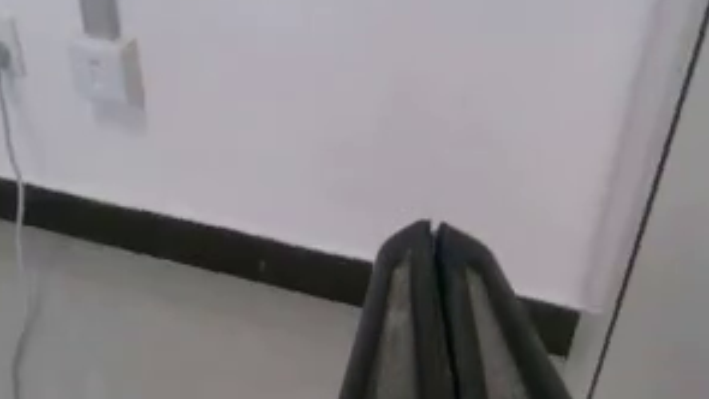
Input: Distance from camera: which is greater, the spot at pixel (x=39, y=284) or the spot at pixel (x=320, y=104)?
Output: spot at pixel (x=39, y=284)
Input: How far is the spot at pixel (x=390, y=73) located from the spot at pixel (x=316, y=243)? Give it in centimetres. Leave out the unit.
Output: 26.3
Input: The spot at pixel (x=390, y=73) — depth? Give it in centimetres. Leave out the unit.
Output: 87.4
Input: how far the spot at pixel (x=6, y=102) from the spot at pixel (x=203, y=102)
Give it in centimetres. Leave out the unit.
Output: 29.7
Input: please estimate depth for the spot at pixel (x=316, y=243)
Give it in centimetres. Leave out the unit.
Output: 102.7
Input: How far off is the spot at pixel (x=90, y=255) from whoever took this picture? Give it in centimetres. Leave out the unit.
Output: 110.4
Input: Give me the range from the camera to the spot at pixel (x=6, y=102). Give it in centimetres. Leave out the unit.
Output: 106.8
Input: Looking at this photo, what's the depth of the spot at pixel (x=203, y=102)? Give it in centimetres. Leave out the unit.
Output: 96.9
